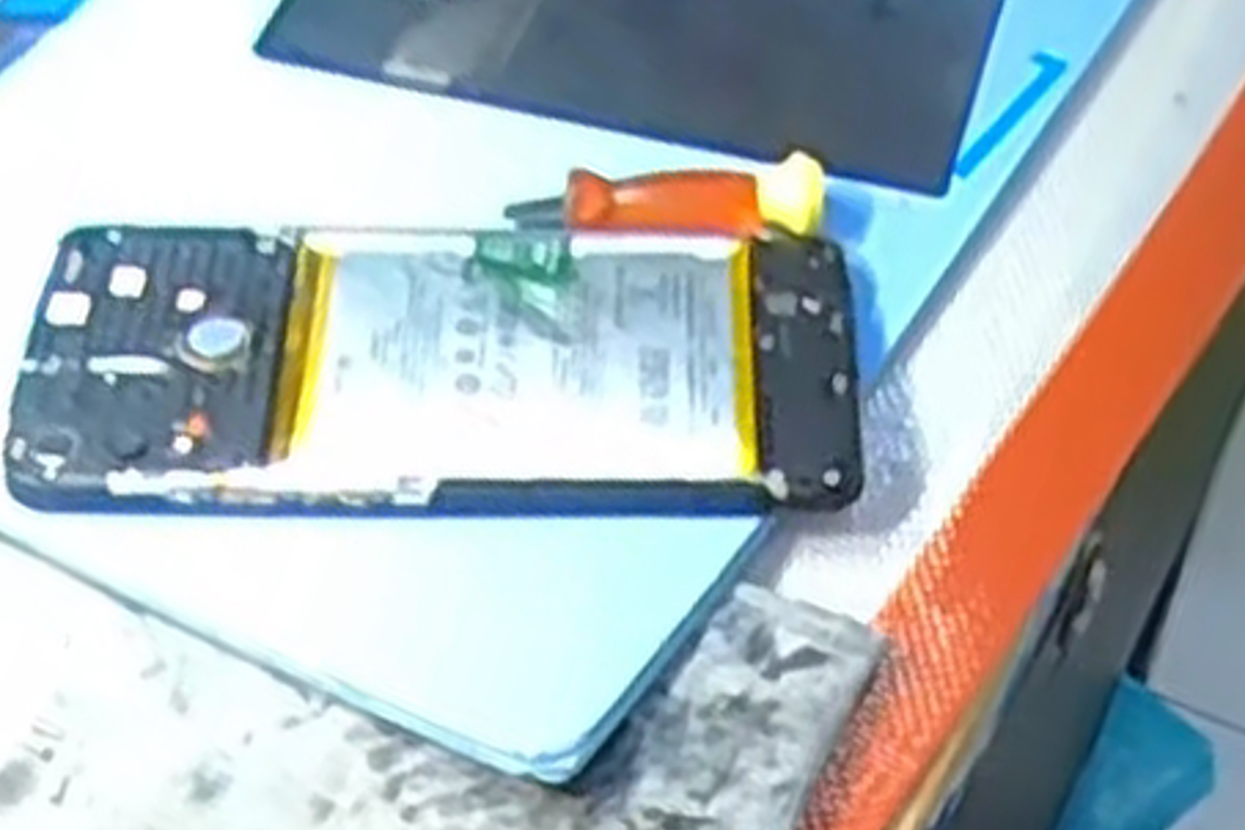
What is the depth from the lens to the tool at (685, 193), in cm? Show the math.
Edges: (506, 207), (825, 207)
Actual span parallel to the image plane ≈ 6.7 cm
Apparent span = 825 - 506 = 319 px
Focal length ≈ 1960 px
Depth = focal length * actual span / apparent span = 1960 * 6.7 / 319 = 41.2 cm
